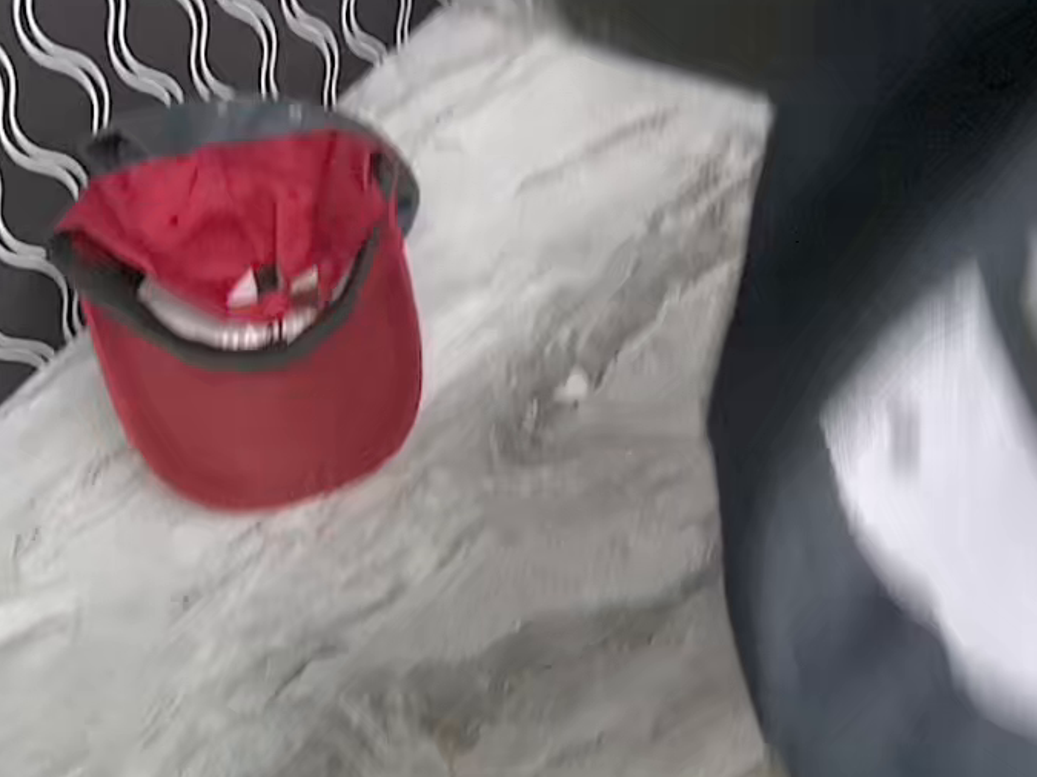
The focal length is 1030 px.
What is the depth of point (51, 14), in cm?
59.5
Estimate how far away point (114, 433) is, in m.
0.612
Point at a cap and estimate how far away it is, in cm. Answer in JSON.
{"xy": [226, 243], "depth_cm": 60.8}
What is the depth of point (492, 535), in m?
0.539
